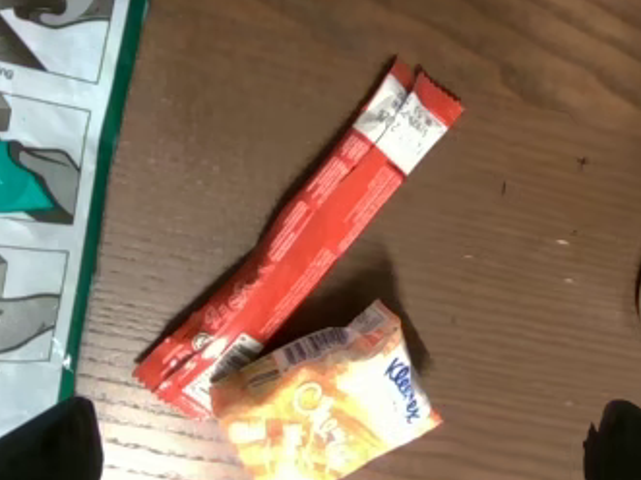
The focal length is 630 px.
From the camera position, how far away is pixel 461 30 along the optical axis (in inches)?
9.47

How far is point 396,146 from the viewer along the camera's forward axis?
0.233m

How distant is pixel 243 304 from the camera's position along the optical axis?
22.9cm

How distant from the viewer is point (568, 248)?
0.271m

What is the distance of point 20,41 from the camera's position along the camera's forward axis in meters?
0.193

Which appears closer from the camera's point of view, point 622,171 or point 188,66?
point 188,66

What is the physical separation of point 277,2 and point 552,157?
130mm

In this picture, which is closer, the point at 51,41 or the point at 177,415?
the point at 51,41

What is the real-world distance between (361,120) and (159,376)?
0.390ft

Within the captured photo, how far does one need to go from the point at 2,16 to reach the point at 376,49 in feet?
0.413

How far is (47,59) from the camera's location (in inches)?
7.73

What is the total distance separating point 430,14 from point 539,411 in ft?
0.593

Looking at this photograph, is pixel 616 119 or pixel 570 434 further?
pixel 570 434

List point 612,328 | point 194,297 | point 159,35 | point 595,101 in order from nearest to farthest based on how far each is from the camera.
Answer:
point 159,35
point 194,297
point 595,101
point 612,328

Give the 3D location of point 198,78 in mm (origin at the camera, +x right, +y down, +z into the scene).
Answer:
(-43, -57, 222)

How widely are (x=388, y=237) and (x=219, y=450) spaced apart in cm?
10.7

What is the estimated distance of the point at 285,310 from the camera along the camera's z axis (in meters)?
0.234

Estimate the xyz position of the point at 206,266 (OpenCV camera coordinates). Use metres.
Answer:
(-0.042, 0.009, 0.237)

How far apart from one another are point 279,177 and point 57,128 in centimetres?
7.8

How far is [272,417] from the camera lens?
21.8 centimetres

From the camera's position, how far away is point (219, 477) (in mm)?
256

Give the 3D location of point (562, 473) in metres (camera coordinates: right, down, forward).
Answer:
(0.114, 0.110, 0.296)

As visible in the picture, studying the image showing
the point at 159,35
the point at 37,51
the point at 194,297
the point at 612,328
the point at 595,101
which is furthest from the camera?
the point at 612,328
